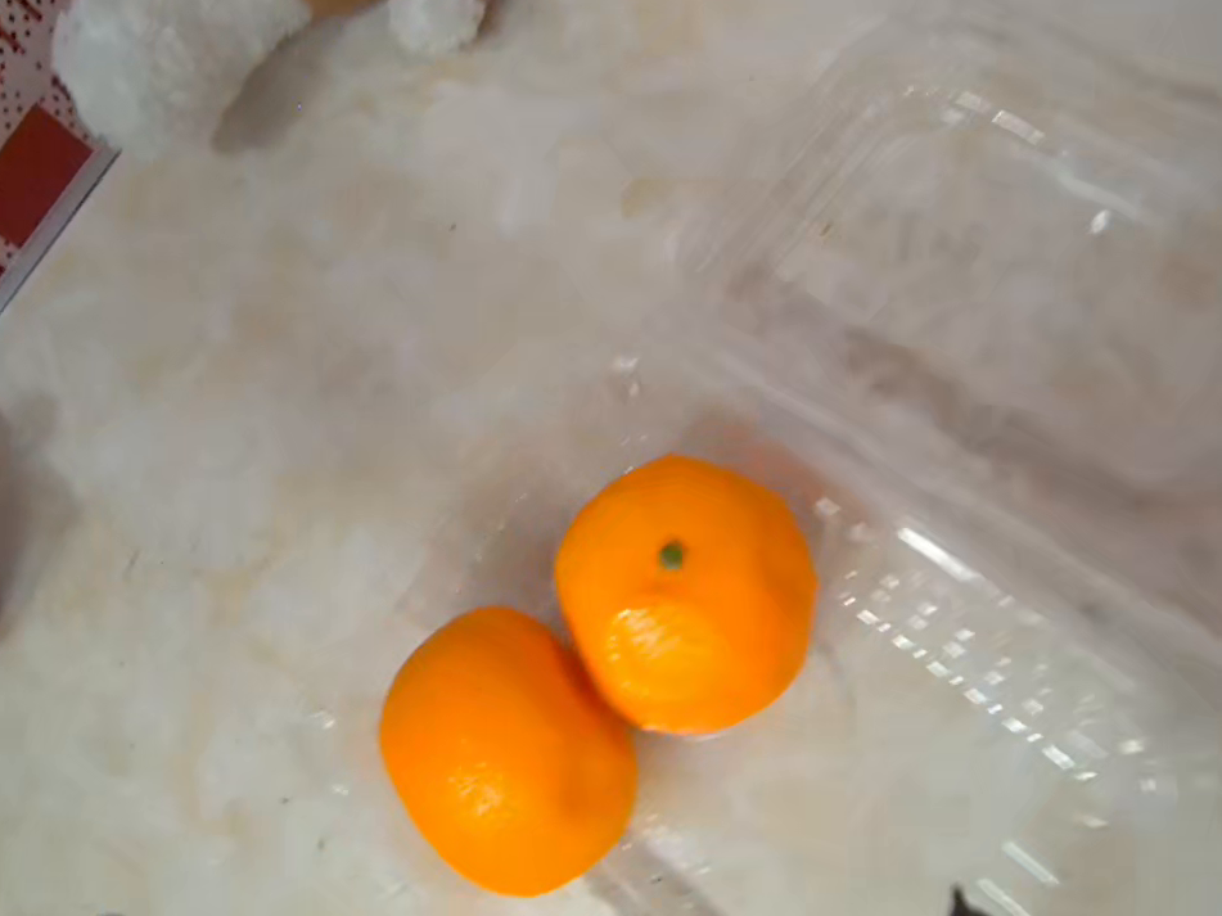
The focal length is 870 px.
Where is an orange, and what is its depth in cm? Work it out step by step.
Position in the image: (505, 750)
Endpoints: (414, 823), (594, 690)
Span in the image = √((594 - 414)² + (823 - 690)²) = 224 px
Physical span ≈ 6.1 cm
Depth = focal length · physical span / span in the image = 870 · 6.1 / 224 = 23.7 cm
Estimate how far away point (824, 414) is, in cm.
29.4
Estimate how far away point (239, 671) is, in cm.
33.1
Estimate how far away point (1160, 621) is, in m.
0.250
